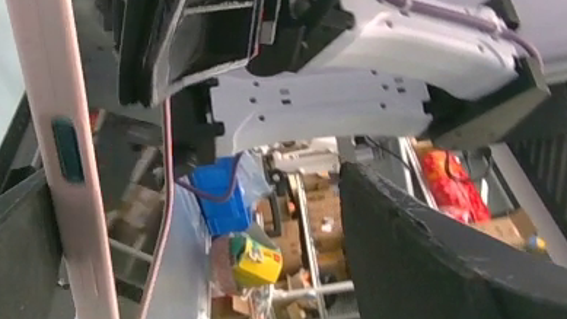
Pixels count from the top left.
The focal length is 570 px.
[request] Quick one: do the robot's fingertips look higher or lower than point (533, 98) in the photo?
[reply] In the photo, the robot's fingertips appear lower than point (533, 98).
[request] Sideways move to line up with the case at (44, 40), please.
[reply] 28 millimeters left, more or less.
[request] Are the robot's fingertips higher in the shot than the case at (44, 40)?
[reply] No.
